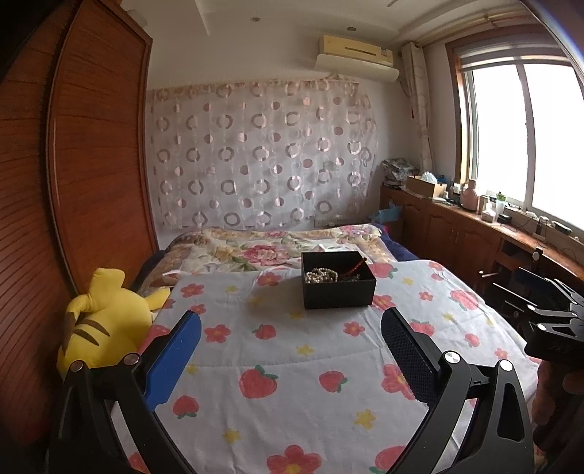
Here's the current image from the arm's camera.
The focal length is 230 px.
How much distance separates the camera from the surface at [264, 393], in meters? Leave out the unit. 0.235
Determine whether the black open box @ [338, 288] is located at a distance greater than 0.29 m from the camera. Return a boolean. True
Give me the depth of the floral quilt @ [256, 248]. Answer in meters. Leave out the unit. 1.316
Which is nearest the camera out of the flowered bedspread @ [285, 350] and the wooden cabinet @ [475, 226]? flowered bedspread
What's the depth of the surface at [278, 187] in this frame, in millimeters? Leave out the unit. 2138
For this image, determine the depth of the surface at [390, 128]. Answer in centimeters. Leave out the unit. 204.4
